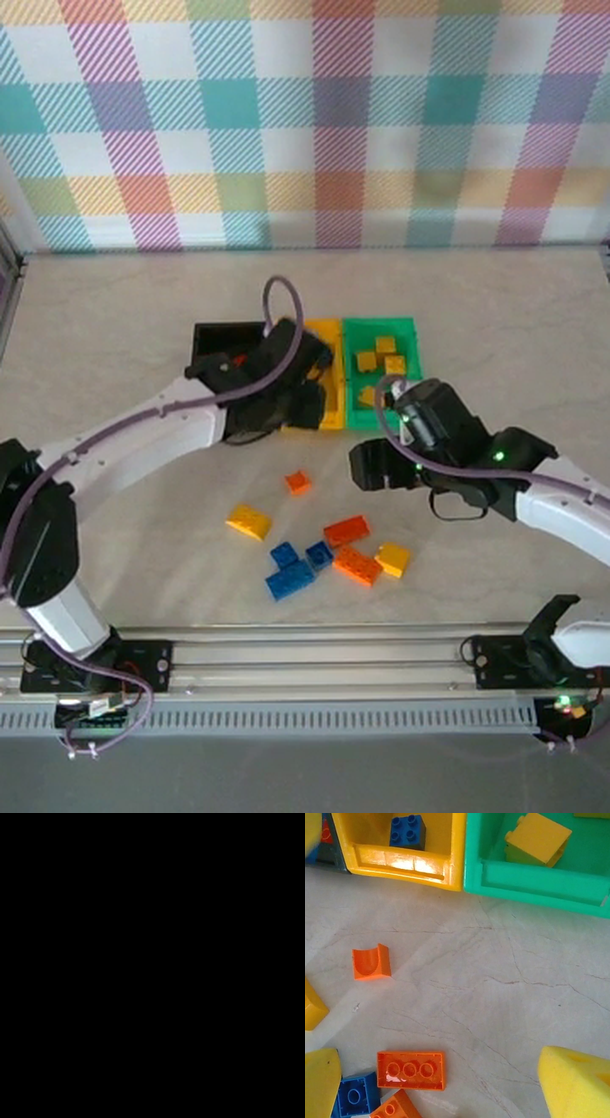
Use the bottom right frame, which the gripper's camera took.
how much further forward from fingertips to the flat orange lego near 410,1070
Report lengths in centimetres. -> About 9.2 centimetres.
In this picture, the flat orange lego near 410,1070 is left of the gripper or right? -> Left for the flat orange lego near 410,1070.
